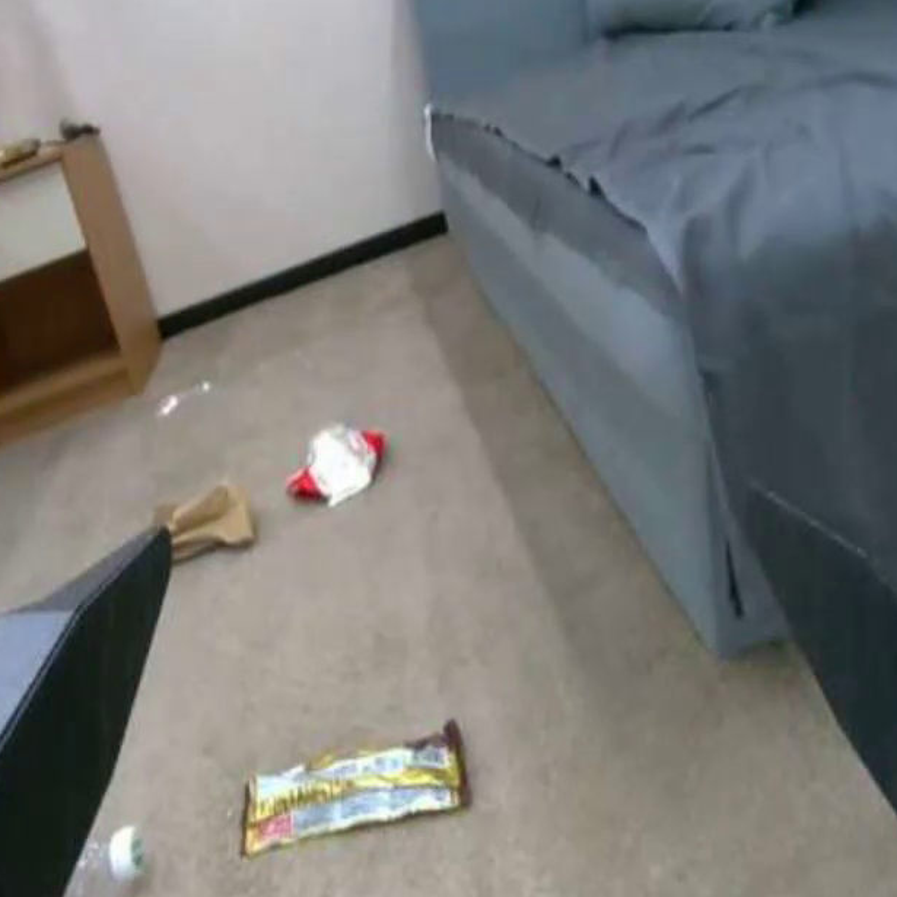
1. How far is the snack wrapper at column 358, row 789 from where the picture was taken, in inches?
24.7 inches
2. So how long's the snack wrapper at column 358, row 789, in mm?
203 millimeters
